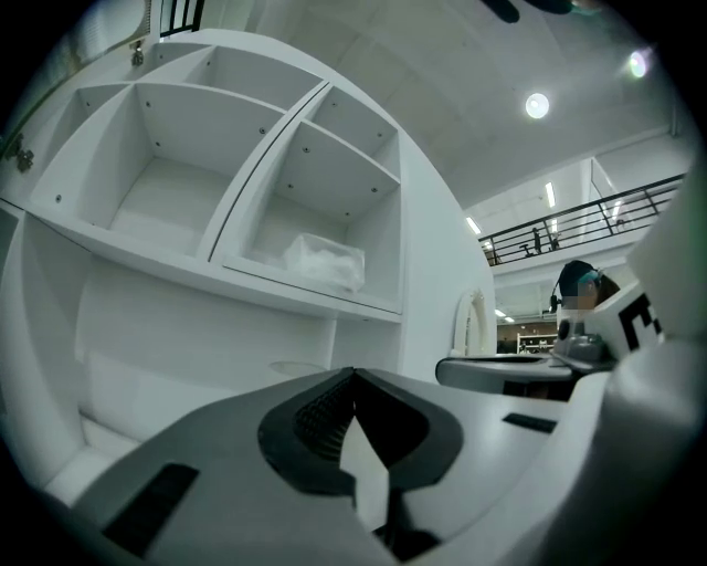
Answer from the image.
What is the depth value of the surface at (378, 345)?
32 cm.
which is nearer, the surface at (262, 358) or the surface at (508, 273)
The surface at (262, 358).
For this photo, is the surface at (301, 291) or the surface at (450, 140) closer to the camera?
The surface at (301, 291).
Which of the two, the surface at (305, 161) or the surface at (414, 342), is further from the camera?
The surface at (414, 342).
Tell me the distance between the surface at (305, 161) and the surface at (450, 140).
427 cm.
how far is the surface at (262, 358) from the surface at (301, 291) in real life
28 cm.
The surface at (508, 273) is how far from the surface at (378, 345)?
423 cm.
